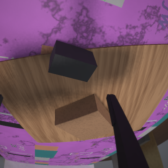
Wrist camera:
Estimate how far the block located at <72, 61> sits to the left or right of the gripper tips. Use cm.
1.9 centimeters to the right
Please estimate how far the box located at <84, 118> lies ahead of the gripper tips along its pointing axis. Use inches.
1.0 inches
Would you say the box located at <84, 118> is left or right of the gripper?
right
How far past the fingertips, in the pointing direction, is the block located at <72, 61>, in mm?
32 millimeters
